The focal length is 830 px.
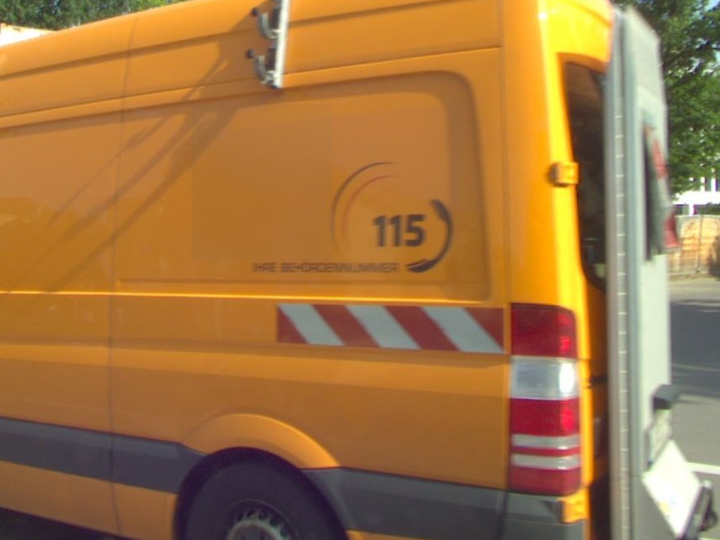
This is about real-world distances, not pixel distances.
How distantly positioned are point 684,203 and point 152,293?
6.49 feet

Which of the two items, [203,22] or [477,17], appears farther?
[203,22]

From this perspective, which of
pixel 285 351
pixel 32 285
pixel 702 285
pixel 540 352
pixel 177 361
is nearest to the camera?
pixel 540 352

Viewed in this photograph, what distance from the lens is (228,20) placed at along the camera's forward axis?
336cm

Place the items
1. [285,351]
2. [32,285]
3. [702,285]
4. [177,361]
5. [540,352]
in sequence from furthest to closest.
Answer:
[32,285] > [177,361] > [285,351] > [702,285] > [540,352]

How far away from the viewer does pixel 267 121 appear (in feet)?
10.5

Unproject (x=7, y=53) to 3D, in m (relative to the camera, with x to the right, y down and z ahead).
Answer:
(-1.72, -1.01, 3.82)

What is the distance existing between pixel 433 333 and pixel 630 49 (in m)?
1.18

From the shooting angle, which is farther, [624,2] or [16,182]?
[16,182]

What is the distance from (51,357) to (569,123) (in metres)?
2.36

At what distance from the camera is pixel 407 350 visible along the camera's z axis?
9.14 ft

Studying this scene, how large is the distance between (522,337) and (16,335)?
7.71 ft

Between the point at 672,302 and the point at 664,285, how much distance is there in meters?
0.05

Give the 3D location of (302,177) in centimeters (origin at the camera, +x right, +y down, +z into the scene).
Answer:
(-23, -34, 318)

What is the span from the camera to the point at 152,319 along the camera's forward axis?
336 centimetres

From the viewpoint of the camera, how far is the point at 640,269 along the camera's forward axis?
287 cm

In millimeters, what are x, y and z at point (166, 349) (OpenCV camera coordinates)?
(-791, 314, 3327)

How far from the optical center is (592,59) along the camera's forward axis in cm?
274

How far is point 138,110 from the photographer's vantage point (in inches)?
137

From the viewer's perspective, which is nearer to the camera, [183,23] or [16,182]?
[183,23]

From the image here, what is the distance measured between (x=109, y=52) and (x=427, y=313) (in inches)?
73.2

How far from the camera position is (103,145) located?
141 inches

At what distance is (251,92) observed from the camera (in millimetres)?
3227
